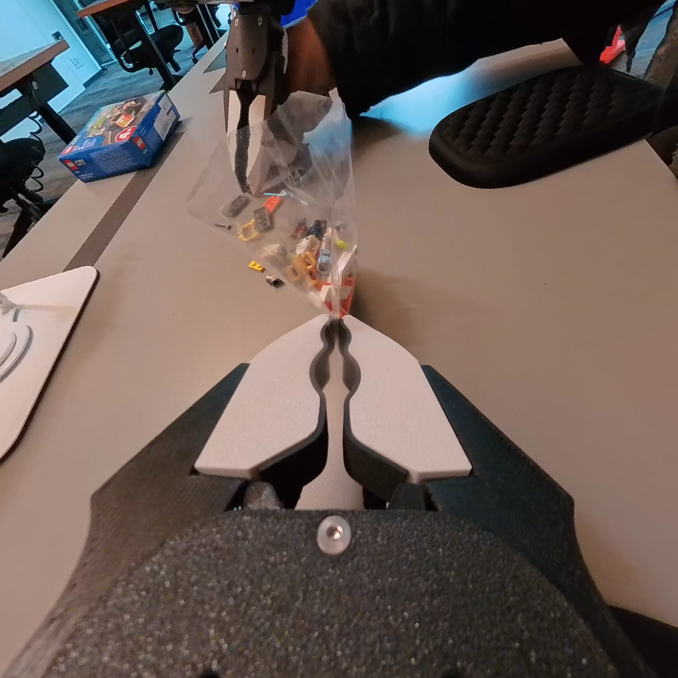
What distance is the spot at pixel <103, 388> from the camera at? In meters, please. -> It's roughly 0.241 metres from the lens.
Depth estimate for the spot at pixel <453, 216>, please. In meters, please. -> Roughly 0.251 metres.
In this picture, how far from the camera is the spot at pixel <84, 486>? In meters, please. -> Approximately 0.198 metres.
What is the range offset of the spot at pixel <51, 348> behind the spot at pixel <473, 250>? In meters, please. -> 0.048 metres.
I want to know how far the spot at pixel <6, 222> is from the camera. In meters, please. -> The depth is 2.318 metres.
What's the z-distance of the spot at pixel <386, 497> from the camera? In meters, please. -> Somewhere near 0.071 metres.
